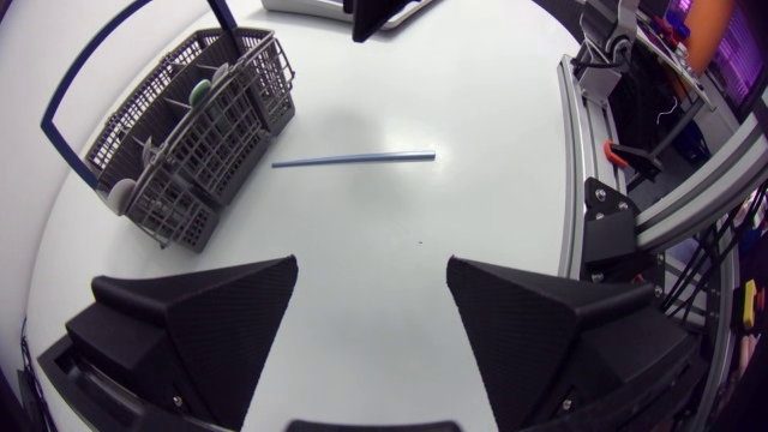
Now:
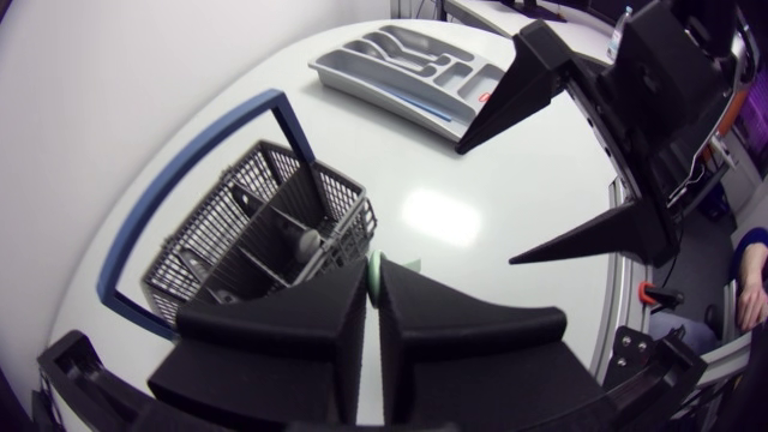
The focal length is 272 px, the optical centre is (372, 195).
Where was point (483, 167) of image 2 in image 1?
[414, 47]
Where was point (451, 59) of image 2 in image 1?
out of view
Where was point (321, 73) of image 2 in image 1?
[264, 1]
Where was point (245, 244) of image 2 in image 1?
[171, 97]
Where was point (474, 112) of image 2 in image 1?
[405, 7]
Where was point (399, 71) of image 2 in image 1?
out of view
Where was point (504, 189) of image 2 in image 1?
[437, 62]
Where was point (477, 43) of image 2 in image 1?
out of view
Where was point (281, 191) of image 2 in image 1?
[205, 52]
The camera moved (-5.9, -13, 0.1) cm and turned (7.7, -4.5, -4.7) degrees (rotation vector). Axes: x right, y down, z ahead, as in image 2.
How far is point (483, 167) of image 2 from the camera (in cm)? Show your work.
Match in image 1: (414, 47)
Lens distortion: too large to triangulate
Depth by eye ≈ 40.2 cm
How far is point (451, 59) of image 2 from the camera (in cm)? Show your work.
Match in image 1: out of view, so can't triangulate
Depth by eye ≈ 51.3 cm
